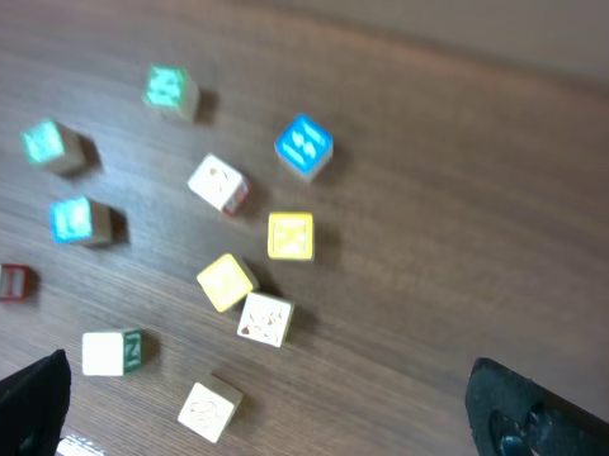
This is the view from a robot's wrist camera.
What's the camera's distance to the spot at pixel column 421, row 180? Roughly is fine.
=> about 32 cm
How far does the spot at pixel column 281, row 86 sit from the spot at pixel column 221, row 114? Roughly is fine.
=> about 5 cm
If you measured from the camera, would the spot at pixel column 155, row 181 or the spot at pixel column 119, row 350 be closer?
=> the spot at pixel column 119, row 350
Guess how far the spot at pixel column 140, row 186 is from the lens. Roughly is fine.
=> about 33 cm
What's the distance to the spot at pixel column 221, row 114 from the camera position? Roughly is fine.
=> about 33 cm
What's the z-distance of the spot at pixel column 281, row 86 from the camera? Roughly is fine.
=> about 33 cm
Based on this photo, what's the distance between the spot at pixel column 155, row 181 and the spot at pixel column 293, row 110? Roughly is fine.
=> about 13 cm
